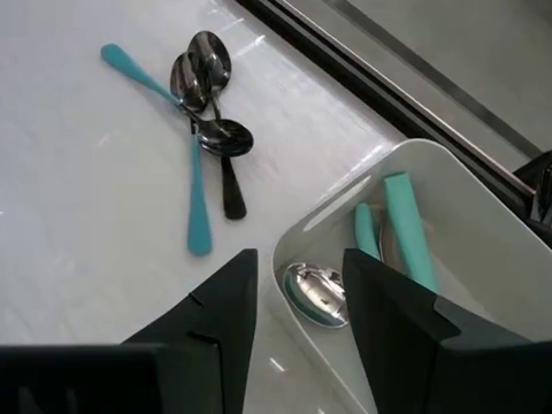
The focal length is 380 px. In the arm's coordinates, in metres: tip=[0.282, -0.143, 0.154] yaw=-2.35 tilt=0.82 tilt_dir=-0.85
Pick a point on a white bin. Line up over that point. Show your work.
White bin: pixel (483, 240)
Spot straight below the gripper: (274, 337)
Offset right in the image ≈ 0.133 m
Offset up in the image ≈ 0.055 m
Image right, in the arm's axes = (cos(yaw), sin(yaw)) = (cos(-2.35), sin(-2.35)) = (-0.703, -0.711)
Image up, in the arm's axes = (-sin(yaw), cos(yaw)) = (0.711, -0.703)
Move = offset right * image right + offset up * image up = 0.133 * (-0.703, -0.711) + 0.055 * (0.711, -0.703) = (-0.054, -0.133) m
Goal = tip + move = (0.282, -0.143) + (-0.054, -0.133) = (0.228, -0.276) m
Length of the move = sqrt((-0.054)^2 + (-0.133)^2) = 0.144 m
Lined up before moving (within 0.02 m)? 0.144 >= 0.02, so no
